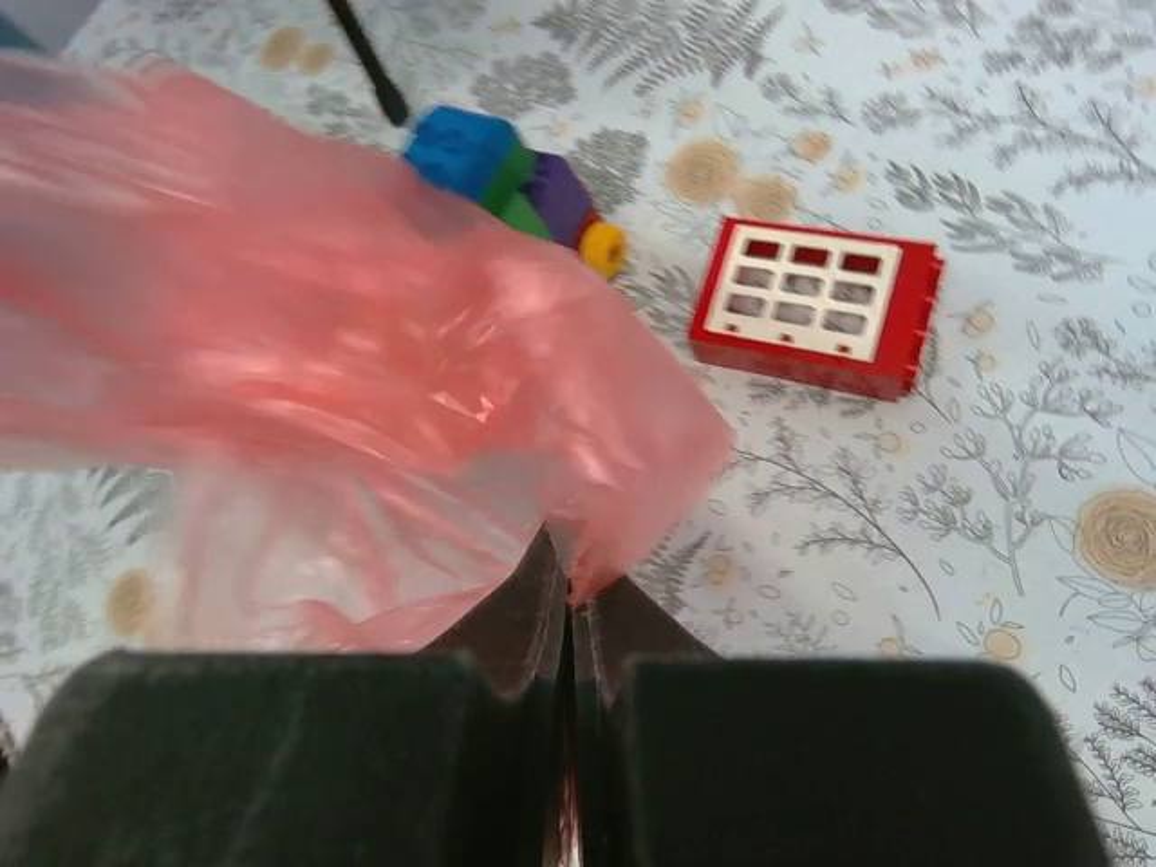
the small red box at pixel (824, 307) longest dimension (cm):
9.7
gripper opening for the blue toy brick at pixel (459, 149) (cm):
3.8
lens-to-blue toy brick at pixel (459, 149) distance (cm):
27.9
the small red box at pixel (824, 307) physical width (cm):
6.8
